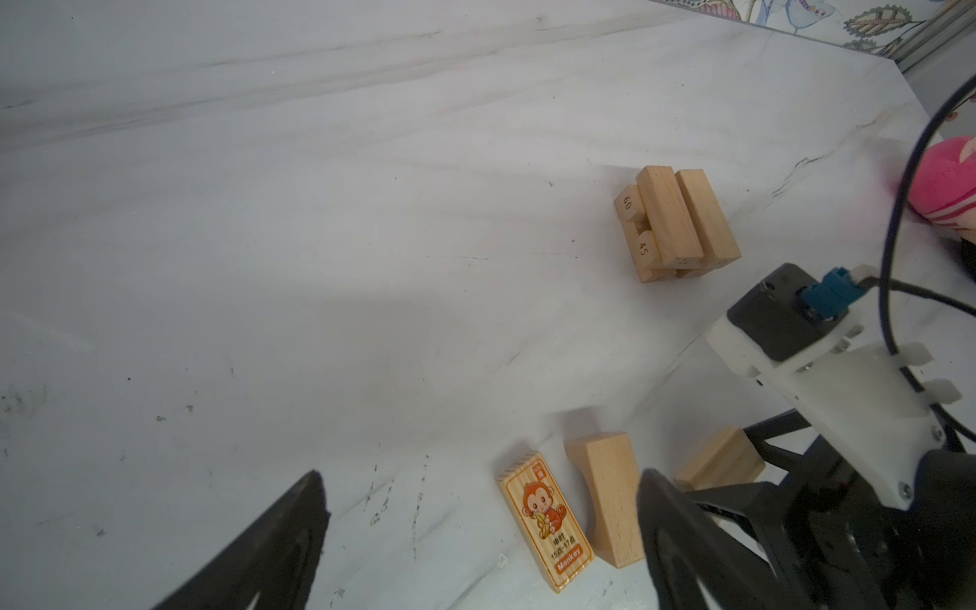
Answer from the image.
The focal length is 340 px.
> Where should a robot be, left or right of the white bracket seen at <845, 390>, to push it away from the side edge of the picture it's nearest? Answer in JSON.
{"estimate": "right"}
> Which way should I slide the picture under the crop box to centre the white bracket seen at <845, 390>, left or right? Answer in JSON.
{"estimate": "left"}
